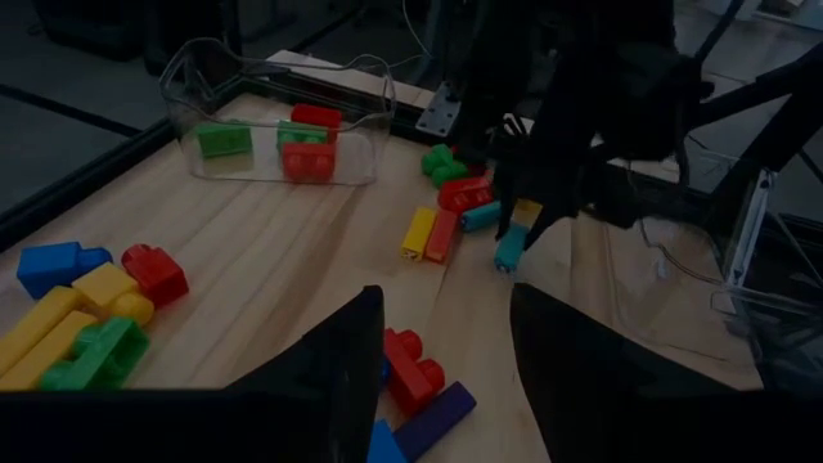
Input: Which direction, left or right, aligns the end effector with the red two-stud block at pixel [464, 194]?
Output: right
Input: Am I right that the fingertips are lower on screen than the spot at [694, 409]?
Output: no
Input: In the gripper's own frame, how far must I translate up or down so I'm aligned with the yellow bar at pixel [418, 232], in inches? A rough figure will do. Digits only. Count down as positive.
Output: 4
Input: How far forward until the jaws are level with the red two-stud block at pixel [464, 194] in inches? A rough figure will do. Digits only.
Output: 16
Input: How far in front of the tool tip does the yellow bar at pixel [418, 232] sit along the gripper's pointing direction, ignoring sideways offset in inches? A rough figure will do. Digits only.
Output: 14
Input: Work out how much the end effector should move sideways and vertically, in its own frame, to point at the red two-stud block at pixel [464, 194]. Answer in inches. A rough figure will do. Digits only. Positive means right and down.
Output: [2, 3]
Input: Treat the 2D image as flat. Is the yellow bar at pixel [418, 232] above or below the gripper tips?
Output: above
